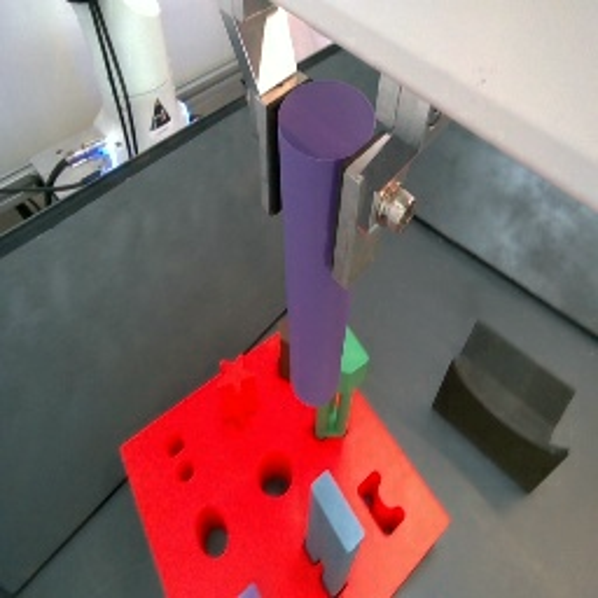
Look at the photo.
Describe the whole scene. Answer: A metal gripper holds a purple cylinder upright above a red board with cutouts and some colored pieces in it. A dark block with a curved side lies on the gray surface to the right. Gray panels surround the work area, and part of a white machine with black cables is visible at the upper left.
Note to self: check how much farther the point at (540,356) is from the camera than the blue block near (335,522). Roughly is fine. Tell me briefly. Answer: By about 0.25 m.
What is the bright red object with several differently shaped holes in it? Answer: It is a board that shaped pieces can be fitted into.
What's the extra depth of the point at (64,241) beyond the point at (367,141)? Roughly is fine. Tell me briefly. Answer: About 0.25 m.
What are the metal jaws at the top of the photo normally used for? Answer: They are used for gripping and holding objects.
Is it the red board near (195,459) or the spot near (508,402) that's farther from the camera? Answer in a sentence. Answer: The spot near (508,402) lies farther out.
